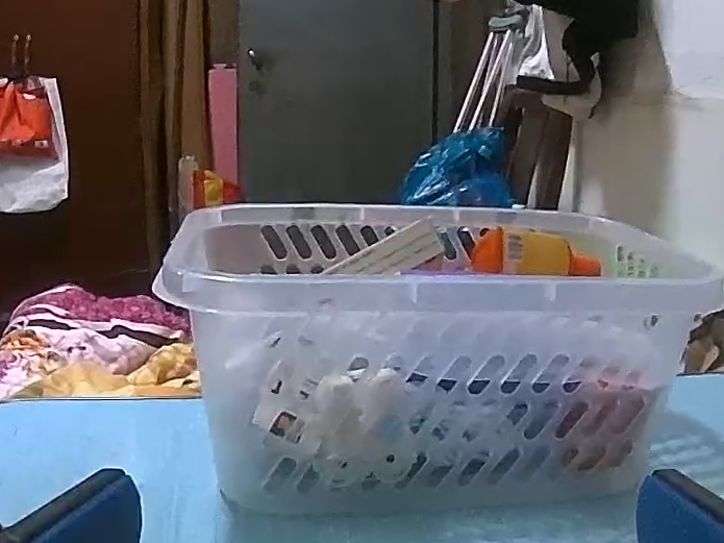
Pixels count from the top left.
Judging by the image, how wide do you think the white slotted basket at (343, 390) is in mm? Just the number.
243
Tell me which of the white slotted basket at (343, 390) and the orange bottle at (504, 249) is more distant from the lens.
orange bottle
